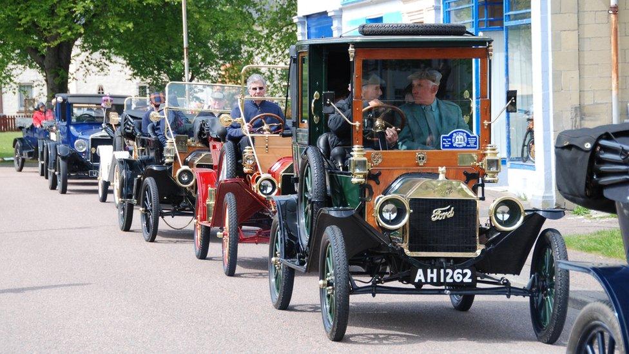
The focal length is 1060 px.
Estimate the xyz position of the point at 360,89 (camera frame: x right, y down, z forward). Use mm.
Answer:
(347, -660, 8016)

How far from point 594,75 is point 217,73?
118ft

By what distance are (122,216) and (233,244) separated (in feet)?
16.5

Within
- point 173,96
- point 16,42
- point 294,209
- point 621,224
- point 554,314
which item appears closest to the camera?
point 621,224

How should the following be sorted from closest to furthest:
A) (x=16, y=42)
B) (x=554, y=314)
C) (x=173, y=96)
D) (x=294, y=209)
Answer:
(x=554, y=314) → (x=294, y=209) → (x=173, y=96) → (x=16, y=42)

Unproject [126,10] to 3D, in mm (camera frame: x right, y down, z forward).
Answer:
(-6383, -5650, 36156)

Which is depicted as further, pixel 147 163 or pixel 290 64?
pixel 147 163

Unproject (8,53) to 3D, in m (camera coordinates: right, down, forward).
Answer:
(-10.61, -4.28, 36.84)

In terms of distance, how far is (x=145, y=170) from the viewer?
14.1 meters

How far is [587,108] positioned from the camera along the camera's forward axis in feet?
53.1

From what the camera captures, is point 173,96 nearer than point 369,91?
No

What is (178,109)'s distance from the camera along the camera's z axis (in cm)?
1509

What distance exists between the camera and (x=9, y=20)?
1344 inches

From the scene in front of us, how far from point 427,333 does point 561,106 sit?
9.05 meters

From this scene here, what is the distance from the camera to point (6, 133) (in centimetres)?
6975

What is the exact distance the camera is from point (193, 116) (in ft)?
51.5

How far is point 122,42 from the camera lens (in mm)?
37406

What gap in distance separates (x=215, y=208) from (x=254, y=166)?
74 centimetres

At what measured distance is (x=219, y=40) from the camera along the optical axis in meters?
48.0

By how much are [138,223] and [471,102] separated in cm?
920

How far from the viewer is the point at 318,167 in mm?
8117

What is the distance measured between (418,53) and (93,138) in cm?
1574

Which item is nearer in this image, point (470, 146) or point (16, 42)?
point (470, 146)
